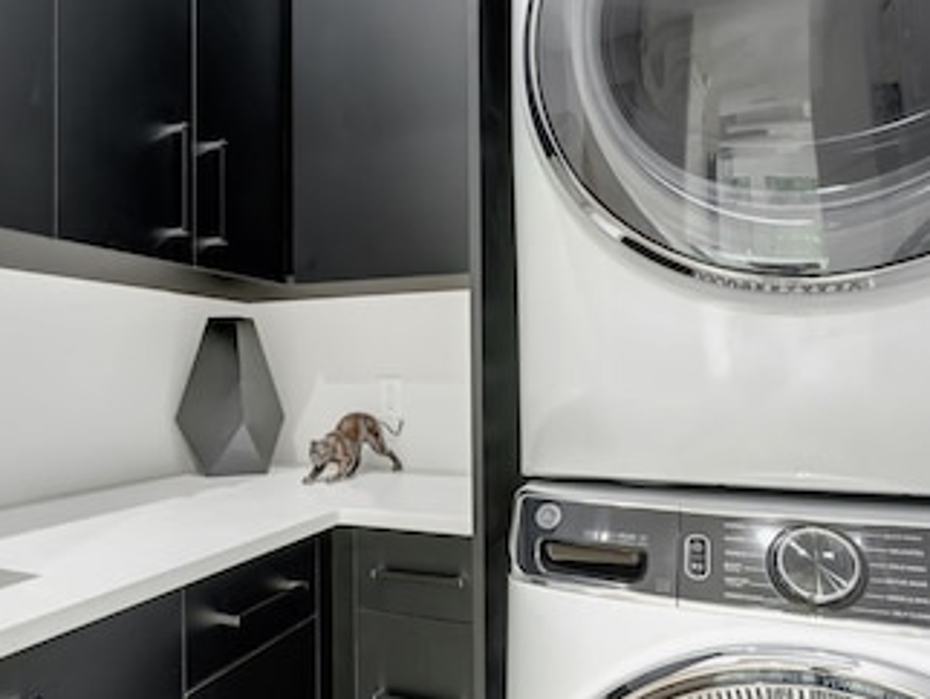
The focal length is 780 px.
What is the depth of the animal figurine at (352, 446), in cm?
195.2
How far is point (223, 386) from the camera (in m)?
1.968
